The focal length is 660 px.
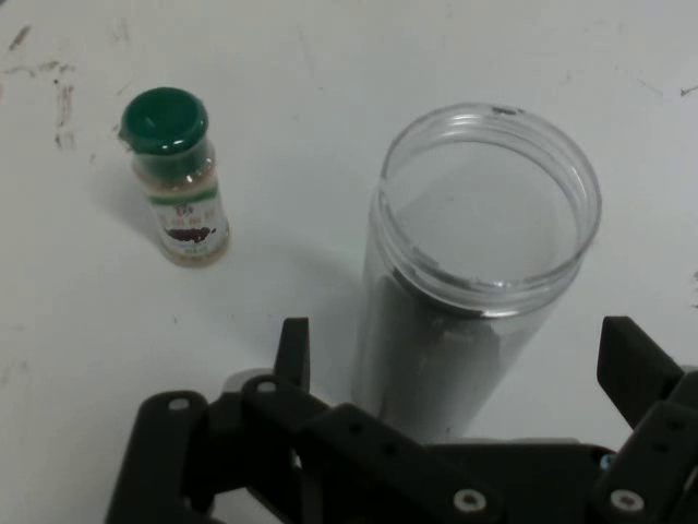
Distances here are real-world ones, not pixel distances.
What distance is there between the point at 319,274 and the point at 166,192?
9.8 centimetres

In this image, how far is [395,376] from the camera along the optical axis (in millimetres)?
239

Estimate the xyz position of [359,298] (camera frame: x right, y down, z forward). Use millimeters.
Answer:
(5, 20, 359)

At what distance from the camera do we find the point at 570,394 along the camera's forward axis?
1.098ft

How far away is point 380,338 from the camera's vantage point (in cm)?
22.7

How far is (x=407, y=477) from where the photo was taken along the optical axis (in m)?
0.101

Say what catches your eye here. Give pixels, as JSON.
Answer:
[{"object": "clear jar", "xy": [473, 274]}]

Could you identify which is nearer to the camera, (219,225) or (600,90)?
(219,225)

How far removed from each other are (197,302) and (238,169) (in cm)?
9.0

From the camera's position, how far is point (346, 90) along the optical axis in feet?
1.411

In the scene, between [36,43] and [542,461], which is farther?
[36,43]

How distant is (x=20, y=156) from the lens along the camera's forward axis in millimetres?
399

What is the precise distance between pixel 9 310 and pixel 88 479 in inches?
4.08

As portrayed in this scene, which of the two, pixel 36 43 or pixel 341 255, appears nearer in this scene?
pixel 341 255

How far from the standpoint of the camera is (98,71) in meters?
0.434

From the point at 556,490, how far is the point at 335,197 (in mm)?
297

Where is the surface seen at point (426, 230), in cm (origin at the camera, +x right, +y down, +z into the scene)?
(2.1, -0.8, 17.9)

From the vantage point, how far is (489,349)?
205mm
